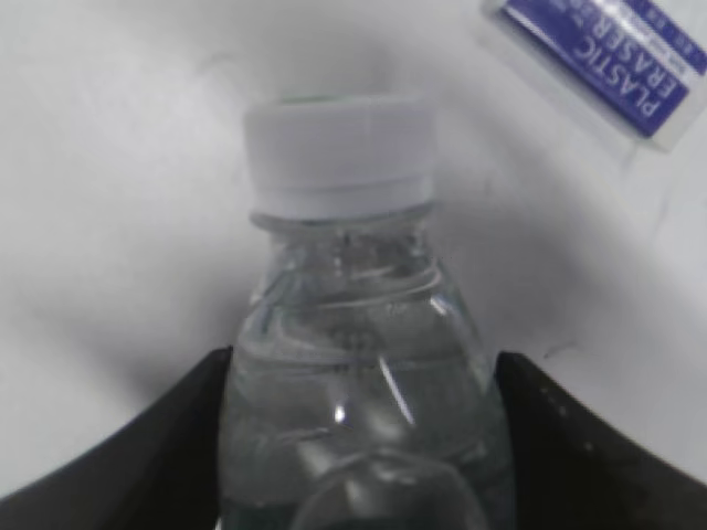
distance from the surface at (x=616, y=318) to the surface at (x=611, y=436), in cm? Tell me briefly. Measured point to point, the surface at (x=616, y=318) and the surface at (x=611, y=436) are 6.8 cm apart.
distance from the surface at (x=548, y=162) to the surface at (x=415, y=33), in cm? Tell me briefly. Measured point to point, the surface at (x=548, y=162) and the surface at (x=415, y=33) are 4.4 cm apart.
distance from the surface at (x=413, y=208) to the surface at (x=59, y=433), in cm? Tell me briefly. Measured point to point, the surface at (x=413, y=208) and the surface at (x=59, y=433) are 10.7 cm apart.
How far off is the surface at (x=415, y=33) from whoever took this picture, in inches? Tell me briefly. In this image, the depth of the surface at (x=415, y=33) is roughly 4.7 in.
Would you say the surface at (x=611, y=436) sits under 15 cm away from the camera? yes
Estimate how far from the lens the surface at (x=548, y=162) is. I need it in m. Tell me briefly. The depth of the surface at (x=548, y=162) is 0.130 m.
